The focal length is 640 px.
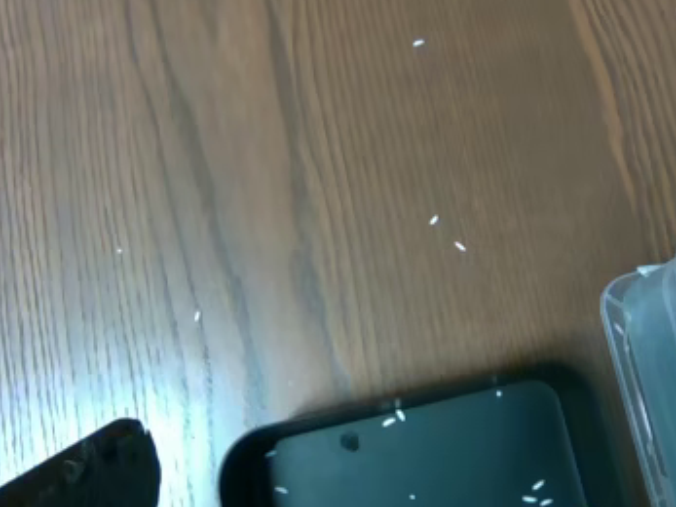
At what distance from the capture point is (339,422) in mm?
339

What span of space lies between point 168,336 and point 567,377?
0.217m

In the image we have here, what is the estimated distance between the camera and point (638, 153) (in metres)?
0.358

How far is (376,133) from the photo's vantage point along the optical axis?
368mm

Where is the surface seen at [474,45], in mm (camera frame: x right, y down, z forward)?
(84, -127, 375)

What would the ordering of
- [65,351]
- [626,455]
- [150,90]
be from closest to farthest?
[626,455]
[65,351]
[150,90]

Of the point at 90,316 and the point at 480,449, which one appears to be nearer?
the point at 480,449

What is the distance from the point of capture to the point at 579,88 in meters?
0.367

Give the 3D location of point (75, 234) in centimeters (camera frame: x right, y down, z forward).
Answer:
(-14.2, -1.1, 36.6)

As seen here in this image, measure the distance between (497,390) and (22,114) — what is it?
31.0 centimetres

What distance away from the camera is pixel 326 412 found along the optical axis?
34.1 centimetres

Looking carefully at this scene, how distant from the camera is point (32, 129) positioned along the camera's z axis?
37.9cm

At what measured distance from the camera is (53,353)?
1.164 ft

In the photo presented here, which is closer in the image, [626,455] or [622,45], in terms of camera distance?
[626,455]

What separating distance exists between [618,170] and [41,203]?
0.329m

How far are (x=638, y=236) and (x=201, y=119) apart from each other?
26.2 cm

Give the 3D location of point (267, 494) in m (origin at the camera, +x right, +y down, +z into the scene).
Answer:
(-0.035, 0.123, 0.335)

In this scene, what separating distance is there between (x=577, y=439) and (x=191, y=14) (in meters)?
0.330

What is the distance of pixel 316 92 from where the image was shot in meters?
0.374

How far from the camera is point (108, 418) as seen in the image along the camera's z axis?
0.347 meters

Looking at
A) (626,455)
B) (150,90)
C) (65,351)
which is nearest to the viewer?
(626,455)

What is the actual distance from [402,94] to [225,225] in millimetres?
128

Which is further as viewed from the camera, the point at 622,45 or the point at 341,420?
the point at 622,45
